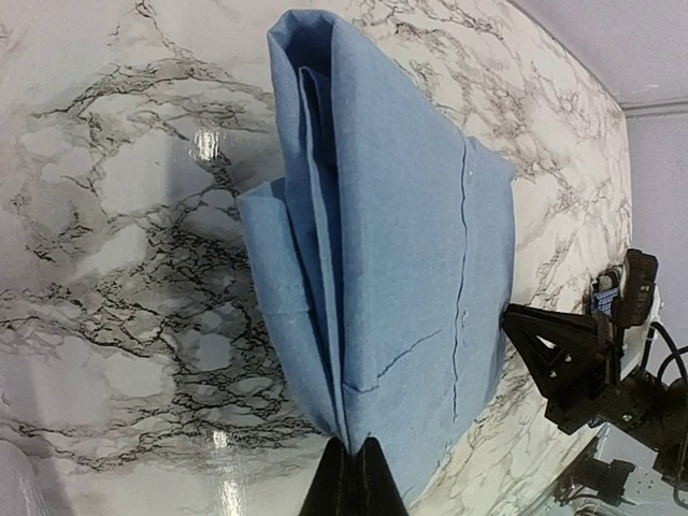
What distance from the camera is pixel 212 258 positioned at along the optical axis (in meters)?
0.179

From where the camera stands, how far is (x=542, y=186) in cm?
35.8

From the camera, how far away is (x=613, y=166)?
52.1cm

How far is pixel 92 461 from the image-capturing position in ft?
0.471

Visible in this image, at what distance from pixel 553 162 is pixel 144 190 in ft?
1.350

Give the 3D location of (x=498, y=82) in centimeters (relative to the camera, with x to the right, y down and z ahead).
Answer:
(14.5, -18.0, 30.6)

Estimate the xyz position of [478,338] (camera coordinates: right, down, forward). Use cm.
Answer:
(9.6, 5.4, 25.7)

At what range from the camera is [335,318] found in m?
0.087

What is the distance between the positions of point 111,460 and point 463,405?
24.3cm

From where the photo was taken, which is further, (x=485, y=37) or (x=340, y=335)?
(x=485, y=37)

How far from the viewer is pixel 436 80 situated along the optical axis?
0.258 meters

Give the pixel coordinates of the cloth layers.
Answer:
(398, 259)

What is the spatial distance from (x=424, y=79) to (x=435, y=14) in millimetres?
75

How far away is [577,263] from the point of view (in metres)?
0.428

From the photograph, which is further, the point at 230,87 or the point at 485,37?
the point at 485,37

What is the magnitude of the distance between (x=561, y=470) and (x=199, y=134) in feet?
2.358

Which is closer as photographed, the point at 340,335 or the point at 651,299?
the point at 340,335

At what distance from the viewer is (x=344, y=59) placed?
0.080m
